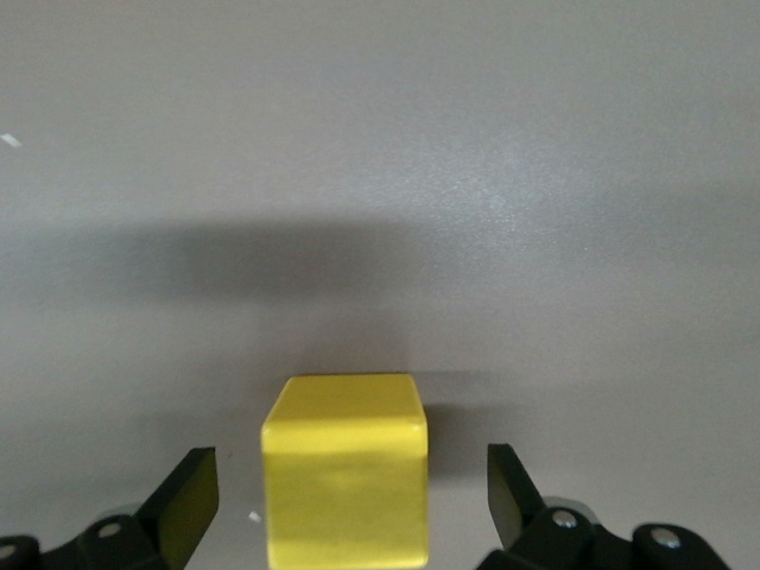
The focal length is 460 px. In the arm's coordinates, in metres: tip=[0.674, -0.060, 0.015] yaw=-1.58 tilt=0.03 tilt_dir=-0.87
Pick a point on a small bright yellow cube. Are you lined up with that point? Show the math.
Small bright yellow cube: at (346, 480)
Where the gripper would land: (352, 454)
Error right in the image ~ -0.001 m
Error up in the image ~ 0.004 m
Image right, in the arm's axes = (cos(yaw), sin(yaw)) = (cos(-1.58), sin(-1.58)) = (-0.009, -1.000)
Image up, in the arm's axes = (-sin(yaw), cos(yaw)) = (1.000, -0.009)
Move = error right * image right + error up * image up = -0.001 * (-0.009, -1.000) + 0.004 * (1.000, -0.009) = (0.004, 0.001) m
New position = tip + move = (0.674, -0.060) + (0.004, 0.001) = (0.678, -0.059) m
Distance to move = sqrt(0.004**2 + 0.001**2) = 0.004 m
Lined up (within 0.02 m)? 0.004 < 0.02, so yes
